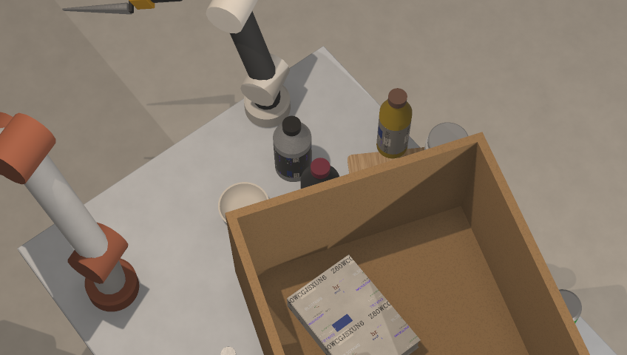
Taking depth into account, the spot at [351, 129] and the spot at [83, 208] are 0.5 m apart.
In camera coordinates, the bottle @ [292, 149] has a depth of 1.8 m.
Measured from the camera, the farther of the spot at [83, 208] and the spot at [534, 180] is the spot at [534, 180].
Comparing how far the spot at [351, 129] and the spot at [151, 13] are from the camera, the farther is the spot at [151, 13].
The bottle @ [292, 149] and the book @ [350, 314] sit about 0.3 m from each other.
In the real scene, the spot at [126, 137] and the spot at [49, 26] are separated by 0.4 m, point to point.
